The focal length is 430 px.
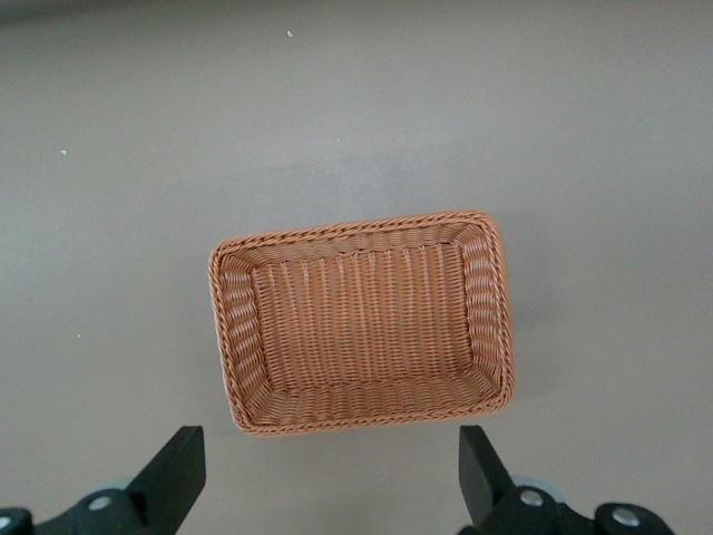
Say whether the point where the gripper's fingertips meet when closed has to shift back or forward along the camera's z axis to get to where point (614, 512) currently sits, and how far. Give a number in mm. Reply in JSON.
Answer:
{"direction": "back", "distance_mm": 67}

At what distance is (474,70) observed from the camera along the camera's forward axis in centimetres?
54.4

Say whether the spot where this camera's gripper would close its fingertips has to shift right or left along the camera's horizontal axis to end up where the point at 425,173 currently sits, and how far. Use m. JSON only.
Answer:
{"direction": "right", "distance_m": 0.094}

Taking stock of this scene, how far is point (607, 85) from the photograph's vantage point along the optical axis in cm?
54.1

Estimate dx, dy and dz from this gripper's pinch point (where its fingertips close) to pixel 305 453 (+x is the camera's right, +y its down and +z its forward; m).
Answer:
(-0.064, 0.184, 0.422)

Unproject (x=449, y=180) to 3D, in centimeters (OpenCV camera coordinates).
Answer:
(11.5, -11.9, 55.5)

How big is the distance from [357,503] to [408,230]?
37.9 centimetres

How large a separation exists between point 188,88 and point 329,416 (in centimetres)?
45.4

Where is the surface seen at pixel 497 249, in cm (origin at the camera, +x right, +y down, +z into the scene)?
(15.6, -2.6, 49.0)

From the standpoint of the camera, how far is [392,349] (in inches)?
22.32

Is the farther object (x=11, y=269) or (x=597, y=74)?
(x=11, y=269)

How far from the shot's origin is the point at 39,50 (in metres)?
0.556

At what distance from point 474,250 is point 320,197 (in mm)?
206

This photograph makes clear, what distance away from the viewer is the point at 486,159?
552 mm

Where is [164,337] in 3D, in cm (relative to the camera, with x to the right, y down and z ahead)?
(-26.4, 8.8, 58.1)

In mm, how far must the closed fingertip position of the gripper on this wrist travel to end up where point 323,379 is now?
418

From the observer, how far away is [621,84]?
1.772ft

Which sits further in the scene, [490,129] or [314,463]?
[314,463]

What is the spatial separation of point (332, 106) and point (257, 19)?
145 mm

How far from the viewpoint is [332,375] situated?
0.572 metres

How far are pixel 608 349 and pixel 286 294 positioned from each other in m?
0.430

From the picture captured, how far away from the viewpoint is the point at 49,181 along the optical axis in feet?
1.867

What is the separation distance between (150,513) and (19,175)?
0.635m

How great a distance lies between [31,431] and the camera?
1.955 ft
